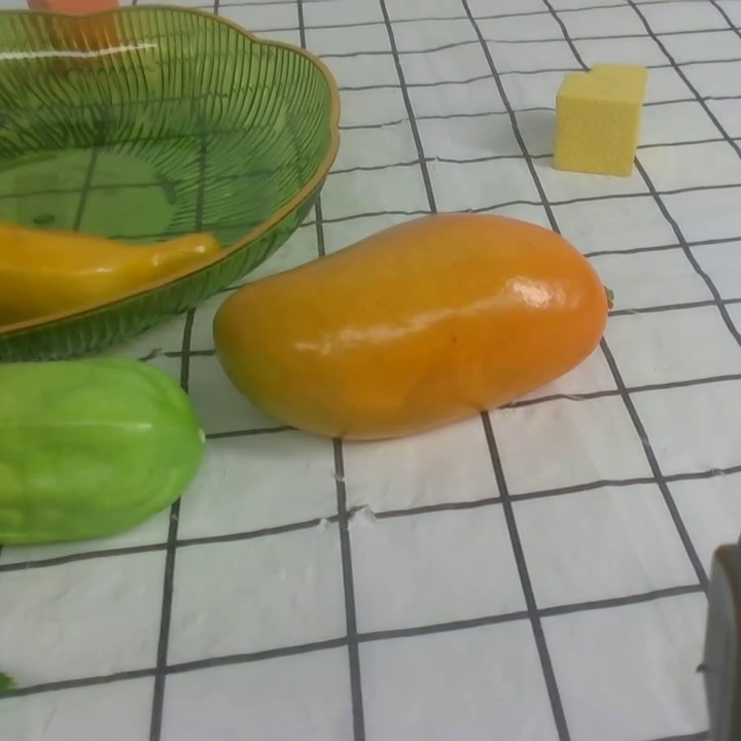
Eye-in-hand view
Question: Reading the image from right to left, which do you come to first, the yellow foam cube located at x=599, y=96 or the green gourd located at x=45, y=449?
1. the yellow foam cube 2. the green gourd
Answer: 1.

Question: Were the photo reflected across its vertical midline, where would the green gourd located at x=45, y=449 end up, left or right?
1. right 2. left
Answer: 1.

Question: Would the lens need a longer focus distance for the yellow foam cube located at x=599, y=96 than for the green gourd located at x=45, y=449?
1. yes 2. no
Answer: 1.

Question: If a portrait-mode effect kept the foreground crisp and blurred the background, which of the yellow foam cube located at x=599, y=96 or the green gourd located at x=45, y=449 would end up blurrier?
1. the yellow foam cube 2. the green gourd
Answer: 1.

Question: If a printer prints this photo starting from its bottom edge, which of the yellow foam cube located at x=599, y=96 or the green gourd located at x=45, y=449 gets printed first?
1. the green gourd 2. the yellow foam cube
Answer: 1.

